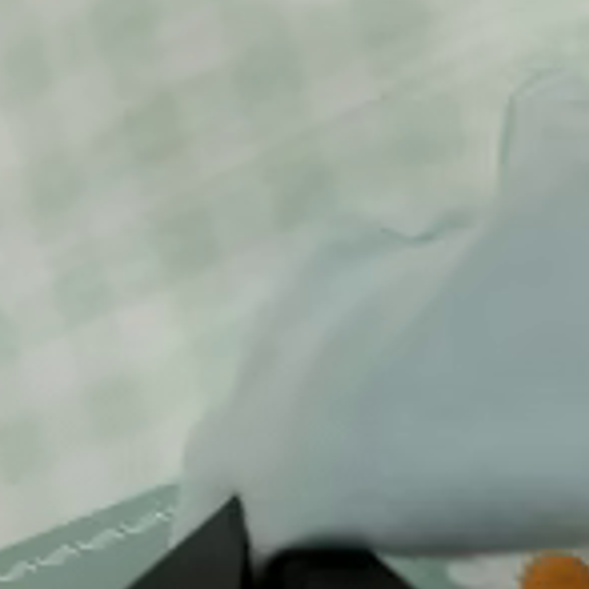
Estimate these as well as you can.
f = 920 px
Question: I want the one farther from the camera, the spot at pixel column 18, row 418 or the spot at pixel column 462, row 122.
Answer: The spot at pixel column 18, row 418

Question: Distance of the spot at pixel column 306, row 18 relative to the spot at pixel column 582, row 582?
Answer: ~0.360 m

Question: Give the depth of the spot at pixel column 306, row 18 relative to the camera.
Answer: ~0.563 m

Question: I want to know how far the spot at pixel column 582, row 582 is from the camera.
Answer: ~0.489 m

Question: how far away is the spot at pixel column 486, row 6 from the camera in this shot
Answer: ~0.531 m

